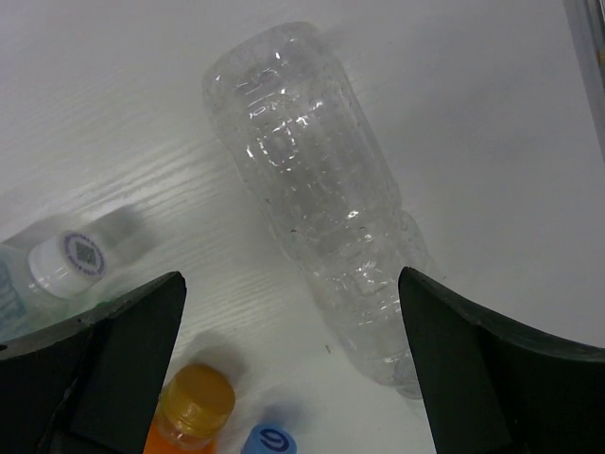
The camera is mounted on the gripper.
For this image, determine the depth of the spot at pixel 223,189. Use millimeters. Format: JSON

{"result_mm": 215}

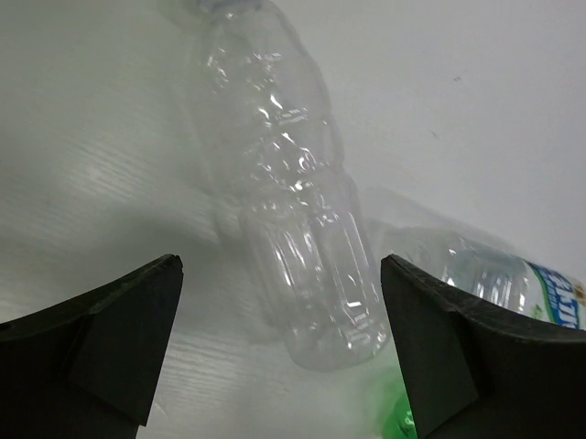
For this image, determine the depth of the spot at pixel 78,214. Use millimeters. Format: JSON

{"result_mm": 173}

